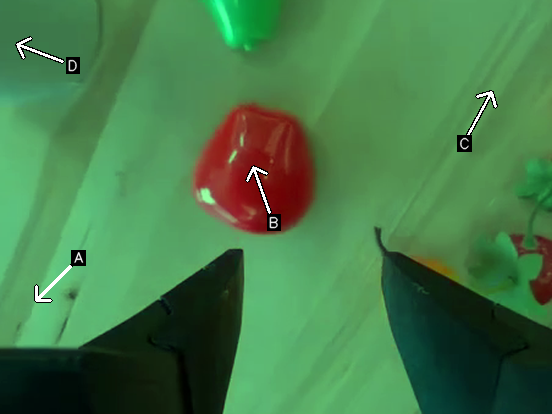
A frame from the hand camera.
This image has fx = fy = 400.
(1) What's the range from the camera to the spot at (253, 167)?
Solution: 6.4 inches
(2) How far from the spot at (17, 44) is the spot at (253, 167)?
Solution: 3.7 inches
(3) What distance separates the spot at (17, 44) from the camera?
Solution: 5.3 inches
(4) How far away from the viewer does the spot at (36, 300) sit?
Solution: 8.6 inches
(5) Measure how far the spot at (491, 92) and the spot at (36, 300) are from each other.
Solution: 10.0 inches
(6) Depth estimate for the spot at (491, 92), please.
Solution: 6.6 inches
